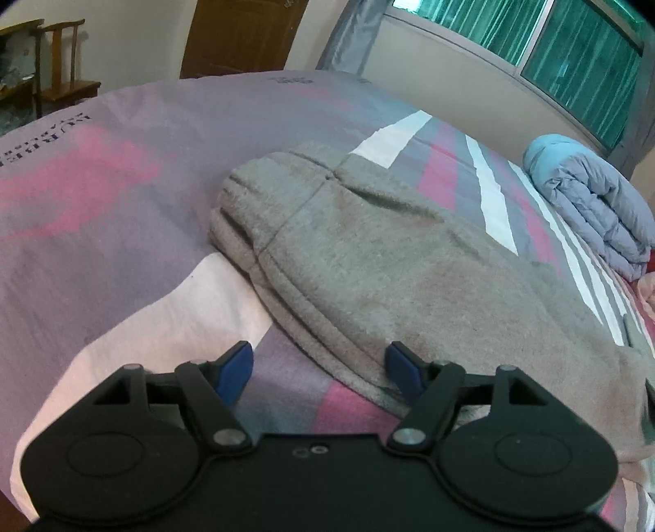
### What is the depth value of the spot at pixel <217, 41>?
The spot at pixel <217, 41> lies at roughly 52.3 in from the camera.

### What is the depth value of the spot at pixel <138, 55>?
The spot at pixel <138, 55> lies at roughly 45.6 in from the camera.

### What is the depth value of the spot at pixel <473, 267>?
The spot at pixel <473, 267> lies at roughly 7.6 in from the camera.

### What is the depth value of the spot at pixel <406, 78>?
The spot at pixel <406, 78> lies at roughly 49.7 in from the camera.

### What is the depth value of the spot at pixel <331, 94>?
The spot at pixel <331, 94> lies at roughly 22.9 in from the camera.

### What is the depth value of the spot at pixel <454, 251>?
The spot at pixel <454, 251> lies at roughly 7.8 in from the camera.

